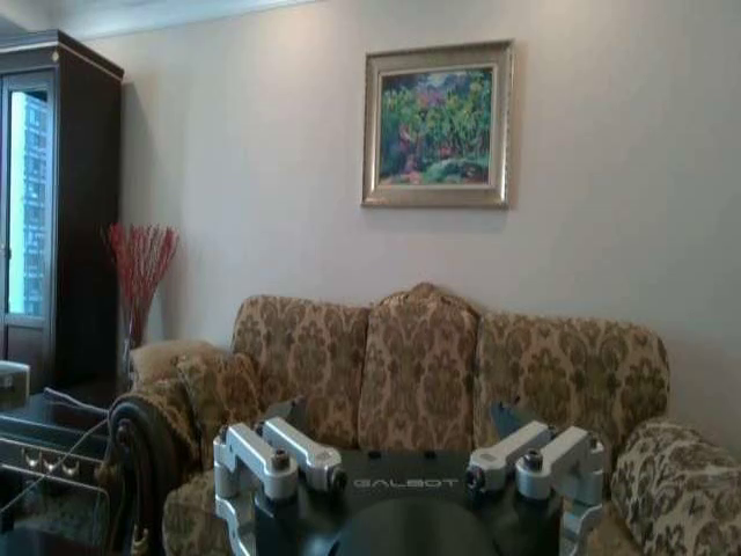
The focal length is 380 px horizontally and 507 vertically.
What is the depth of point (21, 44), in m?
2.29
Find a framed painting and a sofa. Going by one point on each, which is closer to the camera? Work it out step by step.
Framed painting: at (438, 124), depth ≈ 207.6 cm
Sofa: at (463, 370), depth ≈ 173.9 cm
Compare the depths: 173.9 < 207.6
Answer: sofa
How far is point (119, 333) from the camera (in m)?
2.66
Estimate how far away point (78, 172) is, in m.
2.38
